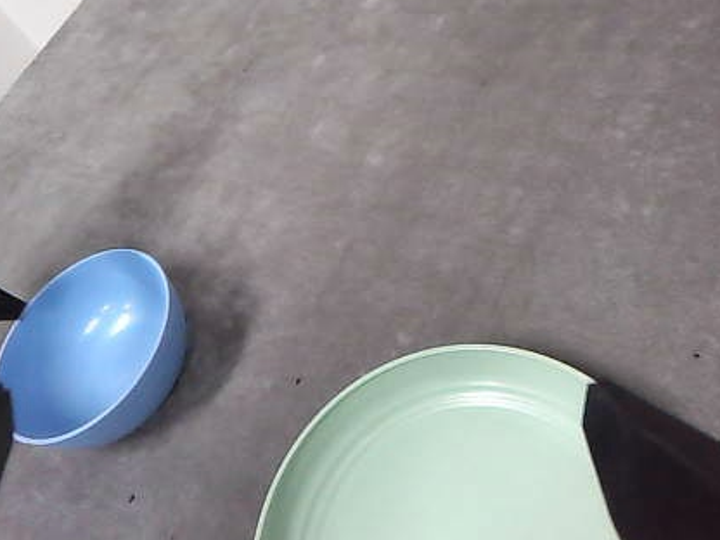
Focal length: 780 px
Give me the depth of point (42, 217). Around 67.4 centimeters.
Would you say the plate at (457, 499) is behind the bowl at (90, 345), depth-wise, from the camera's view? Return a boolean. False
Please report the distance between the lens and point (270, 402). The depth is 46.4 centimeters.
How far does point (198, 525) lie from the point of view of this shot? About 43.8 centimeters from the camera.
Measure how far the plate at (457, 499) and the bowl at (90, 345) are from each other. approx 27.9 centimeters
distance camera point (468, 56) The depth is 55.9 centimeters.
